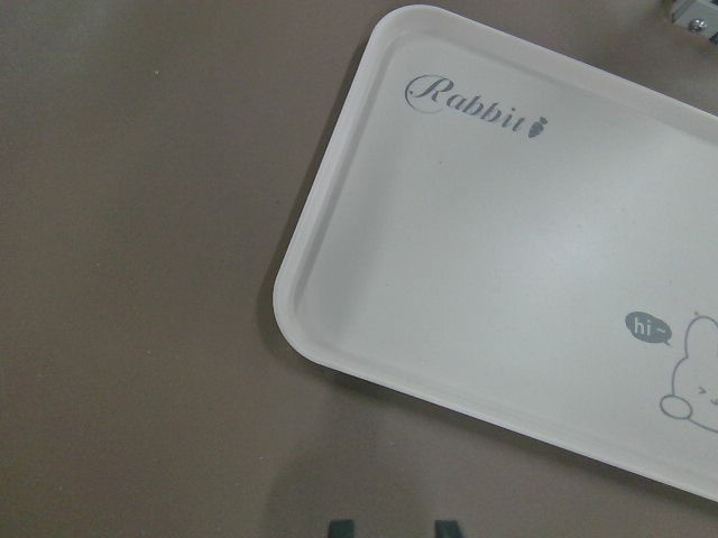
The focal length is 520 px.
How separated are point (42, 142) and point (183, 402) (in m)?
0.155

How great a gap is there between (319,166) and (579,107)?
0.547 ft

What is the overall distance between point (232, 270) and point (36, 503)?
13.7cm

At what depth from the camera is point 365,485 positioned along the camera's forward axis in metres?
0.255

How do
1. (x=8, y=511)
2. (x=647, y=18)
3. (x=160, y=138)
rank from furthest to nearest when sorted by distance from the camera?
(x=647, y=18) → (x=160, y=138) → (x=8, y=511)

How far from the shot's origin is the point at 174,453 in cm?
24.7

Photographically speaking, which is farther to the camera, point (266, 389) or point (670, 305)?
point (670, 305)

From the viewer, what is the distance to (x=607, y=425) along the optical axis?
278 millimetres

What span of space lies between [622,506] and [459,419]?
0.096 meters

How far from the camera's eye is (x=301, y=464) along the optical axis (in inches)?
9.98

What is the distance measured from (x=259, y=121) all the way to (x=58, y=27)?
4.84 inches

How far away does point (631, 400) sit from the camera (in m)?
0.283

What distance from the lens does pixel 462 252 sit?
0.290 m

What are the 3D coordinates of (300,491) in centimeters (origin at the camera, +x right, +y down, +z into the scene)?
(-2.9, 10.5, 25.1)

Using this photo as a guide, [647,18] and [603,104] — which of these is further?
[647,18]

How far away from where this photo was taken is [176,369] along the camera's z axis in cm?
25.6

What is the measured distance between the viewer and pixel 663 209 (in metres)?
0.314

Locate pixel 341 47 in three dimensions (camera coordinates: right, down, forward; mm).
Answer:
(-11, -134, 310)

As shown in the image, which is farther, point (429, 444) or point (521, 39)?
point (521, 39)

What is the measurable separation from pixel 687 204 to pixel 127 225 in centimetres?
32.3

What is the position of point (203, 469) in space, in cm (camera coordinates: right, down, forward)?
(-7.4, 9.3, 24.7)

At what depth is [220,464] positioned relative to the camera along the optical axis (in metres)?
0.248

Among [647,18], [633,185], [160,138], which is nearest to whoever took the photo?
[160,138]
